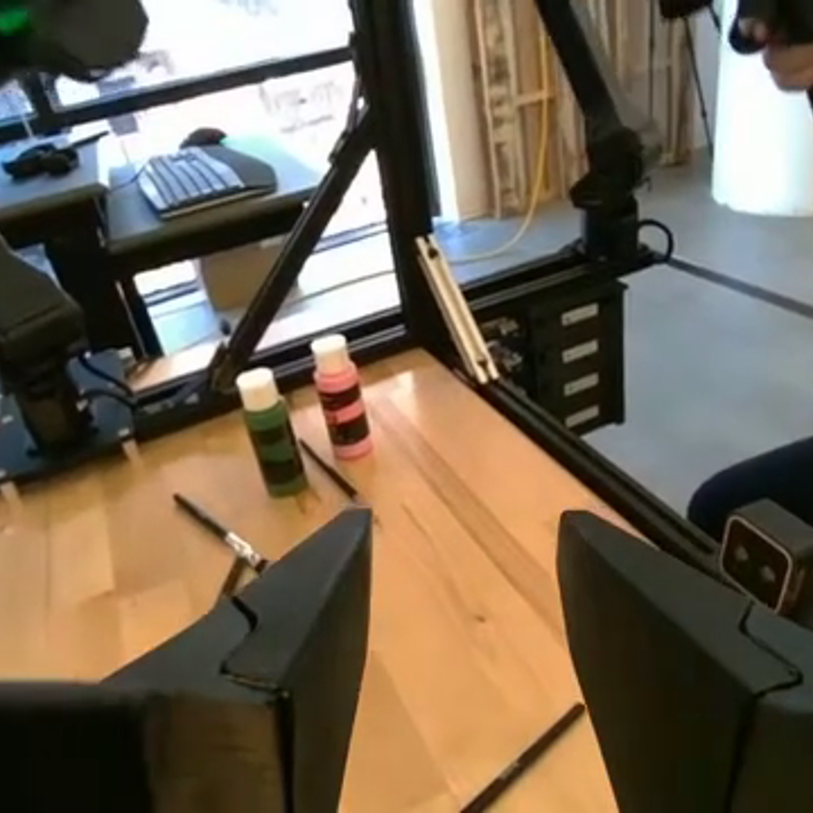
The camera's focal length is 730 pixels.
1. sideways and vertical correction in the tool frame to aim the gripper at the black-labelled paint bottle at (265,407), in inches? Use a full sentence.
To line the gripper up with the black-labelled paint bottle at (265,407) in its own frame, it should move 4.2 in to the left and 4.9 in down.
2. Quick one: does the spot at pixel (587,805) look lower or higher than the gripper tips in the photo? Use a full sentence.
The spot at pixel (587,805) is lower in the photo.
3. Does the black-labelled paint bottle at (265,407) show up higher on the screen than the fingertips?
Yes.
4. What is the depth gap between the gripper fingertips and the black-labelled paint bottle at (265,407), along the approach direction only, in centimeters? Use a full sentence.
The approach-axis offset between the TCP and the black-labelled paint bottle at (265,407) is 40.8 cm.
